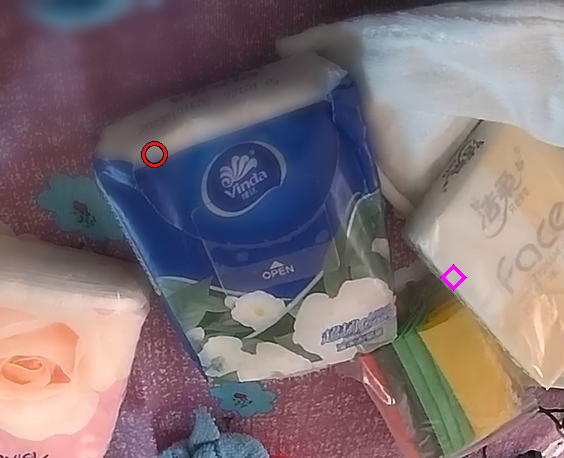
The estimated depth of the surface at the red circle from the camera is 0.093 m.
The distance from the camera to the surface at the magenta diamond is 0.112 m.
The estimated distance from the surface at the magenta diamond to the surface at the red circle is 0.074 m.
